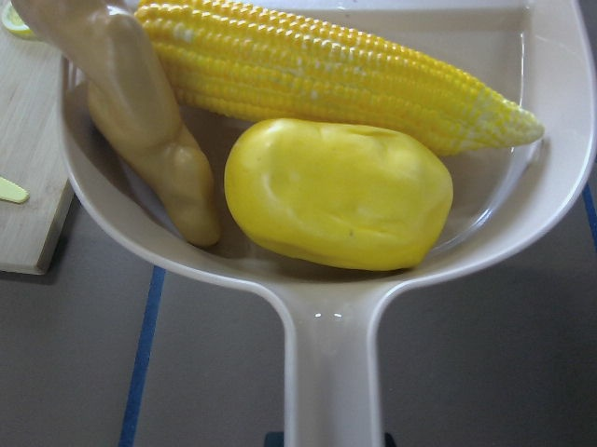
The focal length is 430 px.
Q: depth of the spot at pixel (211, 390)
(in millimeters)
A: The camera is 321 millimeters from the spot at pixel (211, 390).
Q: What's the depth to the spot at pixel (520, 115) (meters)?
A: About 0.178 meters.
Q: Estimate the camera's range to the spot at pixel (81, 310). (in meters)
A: Estimated at 0.334 meters.
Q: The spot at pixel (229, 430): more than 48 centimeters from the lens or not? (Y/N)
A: N.
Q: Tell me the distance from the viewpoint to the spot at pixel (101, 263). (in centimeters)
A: It's about 35.0 centimeters away.
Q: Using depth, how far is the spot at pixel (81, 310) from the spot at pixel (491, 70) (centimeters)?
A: 32.3 centimeters or so.
